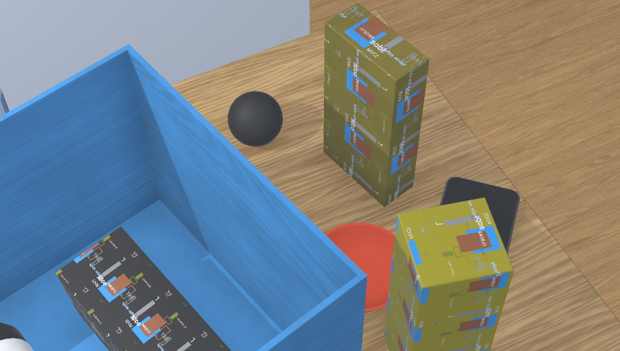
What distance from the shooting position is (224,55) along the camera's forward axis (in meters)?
1.430

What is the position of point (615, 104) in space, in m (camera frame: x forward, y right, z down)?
(2.153, 0.654, -0.153)

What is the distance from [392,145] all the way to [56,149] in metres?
0.304

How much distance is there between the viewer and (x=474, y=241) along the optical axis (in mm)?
759

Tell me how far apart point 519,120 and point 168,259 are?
4.280ft

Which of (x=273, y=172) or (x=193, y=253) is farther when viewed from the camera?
(x=273, y=172)

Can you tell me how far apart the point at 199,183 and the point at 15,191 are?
6.19 inches

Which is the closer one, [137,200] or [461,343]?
[461,343]

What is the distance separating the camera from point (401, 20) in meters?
2.309

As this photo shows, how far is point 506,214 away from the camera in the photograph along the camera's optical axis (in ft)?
3.281

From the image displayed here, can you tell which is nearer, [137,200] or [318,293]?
[318,293]

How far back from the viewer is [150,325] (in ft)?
2.767

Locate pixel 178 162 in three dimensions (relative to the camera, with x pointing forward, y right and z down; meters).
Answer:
(0.903, -0.118, -0.012)

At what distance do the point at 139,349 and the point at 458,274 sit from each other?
27.6cm

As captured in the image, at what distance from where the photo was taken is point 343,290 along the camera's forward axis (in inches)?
27.76

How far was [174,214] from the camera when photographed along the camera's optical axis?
1007 mm

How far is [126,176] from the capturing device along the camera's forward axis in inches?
37.71
